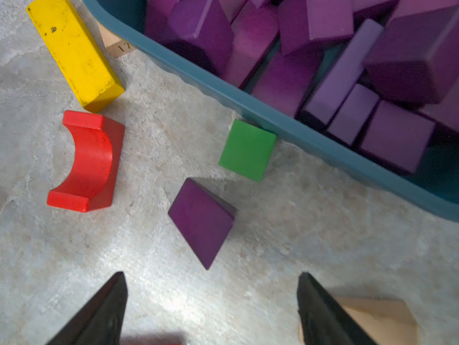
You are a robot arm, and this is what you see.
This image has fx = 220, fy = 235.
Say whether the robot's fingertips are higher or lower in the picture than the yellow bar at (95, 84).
lower

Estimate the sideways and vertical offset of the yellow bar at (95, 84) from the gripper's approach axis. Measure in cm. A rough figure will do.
left 8 cm and up 6 cm

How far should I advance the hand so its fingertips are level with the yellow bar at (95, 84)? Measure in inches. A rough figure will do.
4 in

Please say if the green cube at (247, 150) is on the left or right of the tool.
right

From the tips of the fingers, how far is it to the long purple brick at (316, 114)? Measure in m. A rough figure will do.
0.09 m

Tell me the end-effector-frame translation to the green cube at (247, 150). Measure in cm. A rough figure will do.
right 2 cm, up 3 cm and forward 6 cm

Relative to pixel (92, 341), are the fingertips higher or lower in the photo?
higher

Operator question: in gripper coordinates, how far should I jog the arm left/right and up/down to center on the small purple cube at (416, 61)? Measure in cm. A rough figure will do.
right 9 cm and up 8 cm

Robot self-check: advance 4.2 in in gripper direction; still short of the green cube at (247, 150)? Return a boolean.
false

